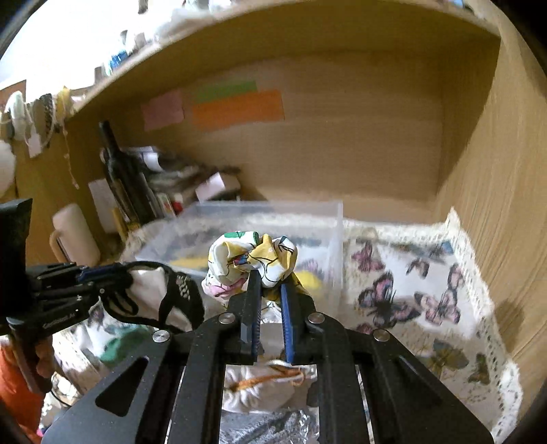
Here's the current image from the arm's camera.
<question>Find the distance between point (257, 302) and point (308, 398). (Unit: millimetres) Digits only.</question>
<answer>135</answer>
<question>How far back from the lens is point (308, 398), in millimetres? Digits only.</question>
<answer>140</answer>
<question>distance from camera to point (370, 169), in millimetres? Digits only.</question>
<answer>364</answer>
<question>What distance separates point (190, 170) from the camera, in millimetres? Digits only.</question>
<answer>424</answer>
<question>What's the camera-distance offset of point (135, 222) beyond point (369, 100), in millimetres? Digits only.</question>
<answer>81</answer>
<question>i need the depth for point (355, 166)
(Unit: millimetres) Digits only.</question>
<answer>372</answer>
